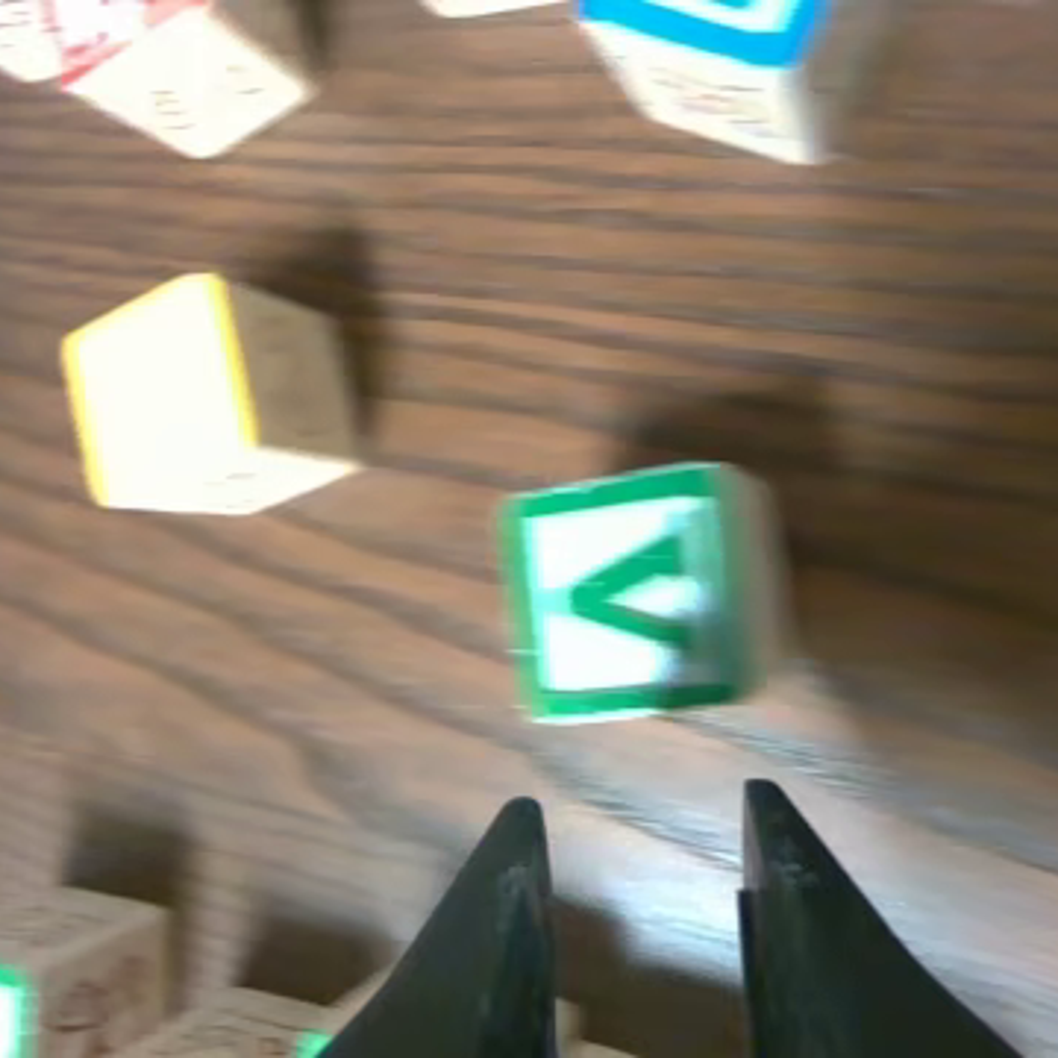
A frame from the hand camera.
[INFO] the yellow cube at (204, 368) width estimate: 4.2 cm.
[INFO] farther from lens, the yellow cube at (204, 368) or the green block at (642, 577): The yellow cube.
